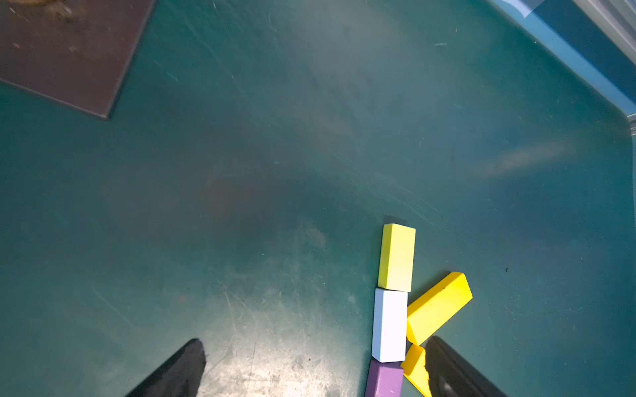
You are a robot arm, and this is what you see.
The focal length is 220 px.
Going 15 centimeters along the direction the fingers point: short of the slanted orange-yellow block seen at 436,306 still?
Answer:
nope
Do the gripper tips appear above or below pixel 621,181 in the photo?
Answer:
In the photo, the gripper tips are below pixel 621,181.
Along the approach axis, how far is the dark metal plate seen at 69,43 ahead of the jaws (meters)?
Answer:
The dark metal plate seen at 69,43: 0.121 meters.
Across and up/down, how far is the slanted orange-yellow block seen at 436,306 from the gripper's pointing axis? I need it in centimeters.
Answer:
You'd move 12.4 centimeters to the right and 9.6 centimeters down.
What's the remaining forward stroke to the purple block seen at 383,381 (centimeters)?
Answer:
Around 5.0 centimeters forward.
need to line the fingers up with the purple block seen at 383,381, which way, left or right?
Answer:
My answer: right.
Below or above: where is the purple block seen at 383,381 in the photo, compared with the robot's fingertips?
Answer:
The purple block seen at 383,381 appears below the robot's fingertips in the photo.
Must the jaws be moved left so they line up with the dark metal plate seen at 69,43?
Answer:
yep
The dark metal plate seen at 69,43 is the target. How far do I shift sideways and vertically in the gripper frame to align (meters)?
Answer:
The in-plane displacement from the gripper axis to the dark metal plate seen at 69,43 amounts to 0.165 meters to the left and 0.115 meters up.
